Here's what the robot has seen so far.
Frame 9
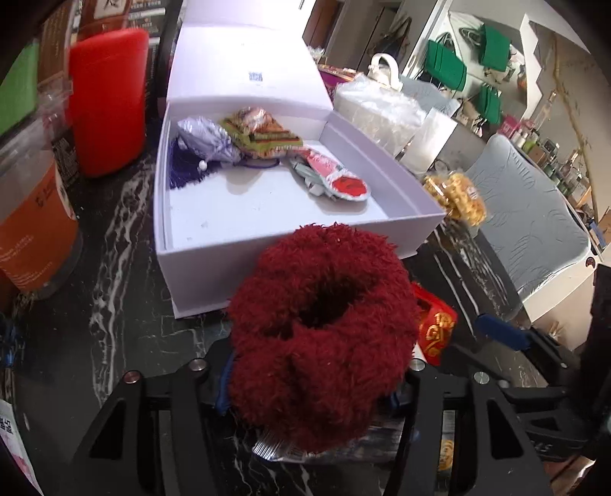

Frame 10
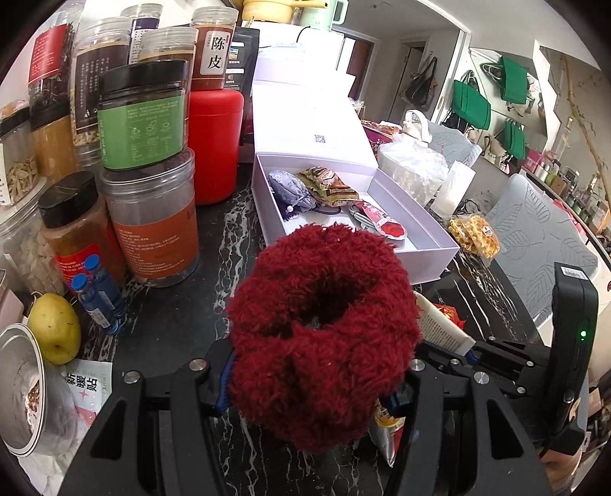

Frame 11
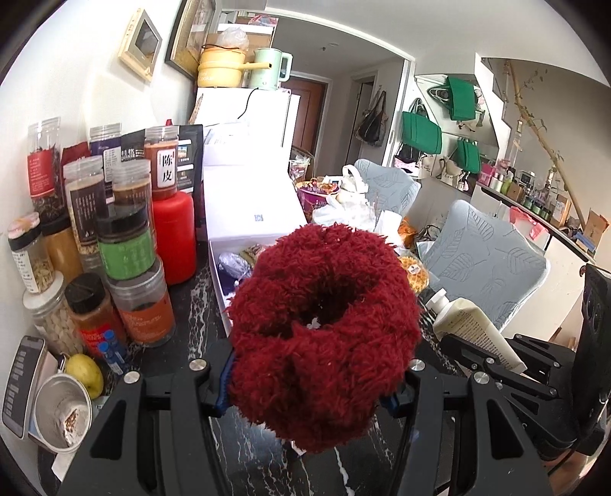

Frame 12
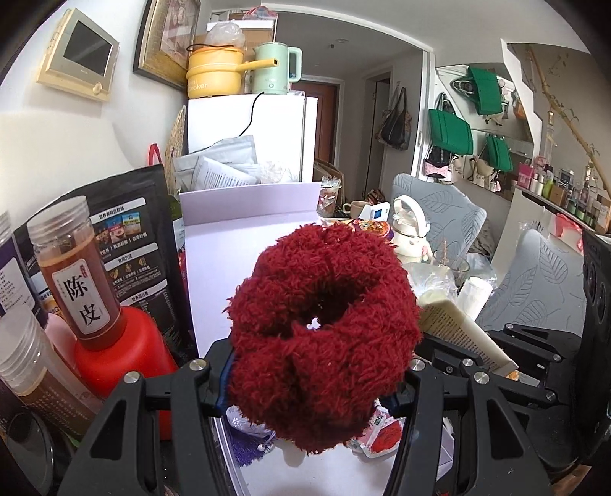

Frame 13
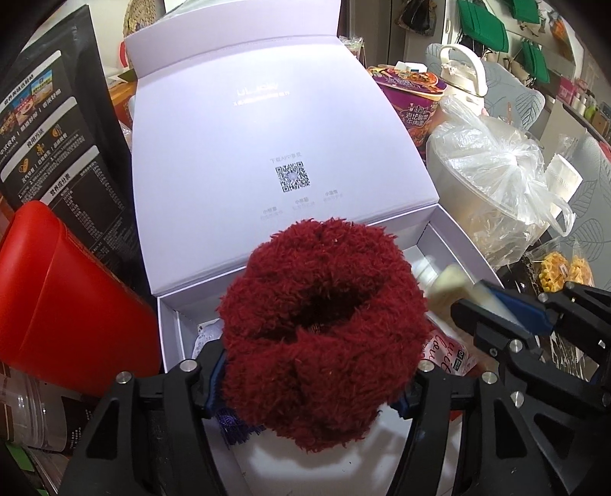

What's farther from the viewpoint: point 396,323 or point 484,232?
Point 484,232 is deeper.
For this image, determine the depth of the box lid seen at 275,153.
Close to 14.7 cm.
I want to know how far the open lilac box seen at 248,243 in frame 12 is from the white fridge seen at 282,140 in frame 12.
roughly 66.6 cm
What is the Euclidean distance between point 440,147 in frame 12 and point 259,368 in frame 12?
Around 201.8 cm.
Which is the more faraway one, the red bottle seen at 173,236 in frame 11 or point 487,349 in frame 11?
The red bottle seen at 173,236 in frame 11 is farther.
